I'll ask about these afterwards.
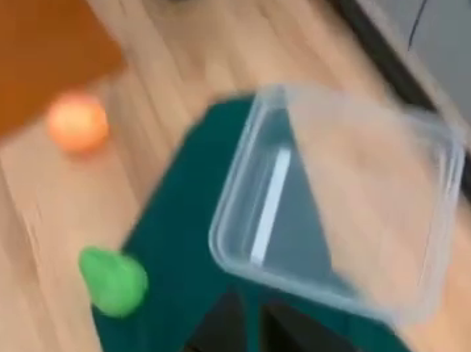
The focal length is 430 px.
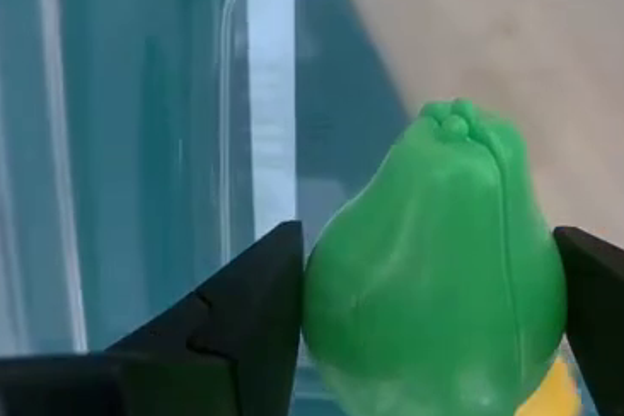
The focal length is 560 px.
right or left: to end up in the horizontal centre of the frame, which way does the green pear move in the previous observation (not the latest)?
right
